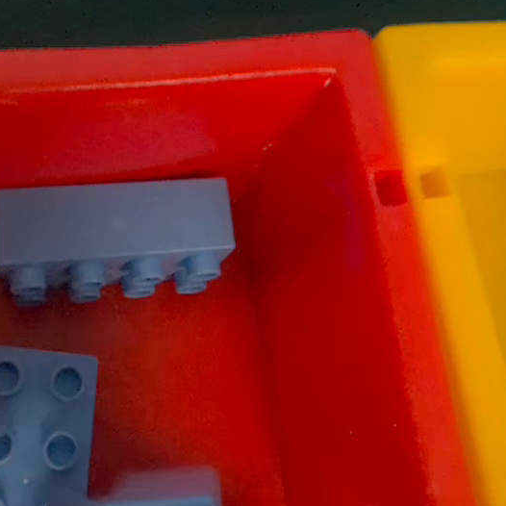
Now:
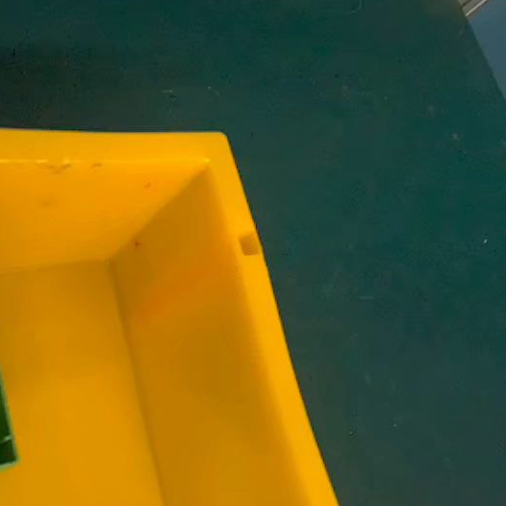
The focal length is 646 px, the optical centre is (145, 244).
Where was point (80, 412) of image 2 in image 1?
out of view
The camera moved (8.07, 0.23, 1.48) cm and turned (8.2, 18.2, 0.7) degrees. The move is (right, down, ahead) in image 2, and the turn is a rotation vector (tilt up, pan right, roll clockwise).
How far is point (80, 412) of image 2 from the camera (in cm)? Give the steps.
Match in image 1: out of view, so can't triangulate
Depth by eye ~ 22.3 cm
